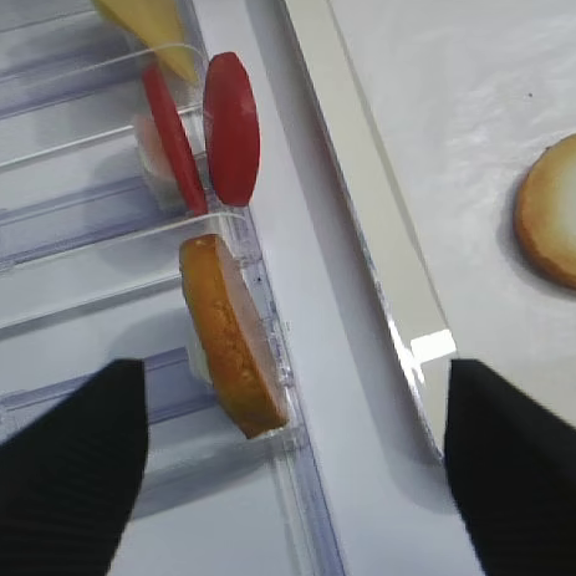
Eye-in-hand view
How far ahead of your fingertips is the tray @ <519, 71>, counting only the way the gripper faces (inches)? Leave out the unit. 11.4
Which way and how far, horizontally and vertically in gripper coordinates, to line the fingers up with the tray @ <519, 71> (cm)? right 14.0, up 4.1
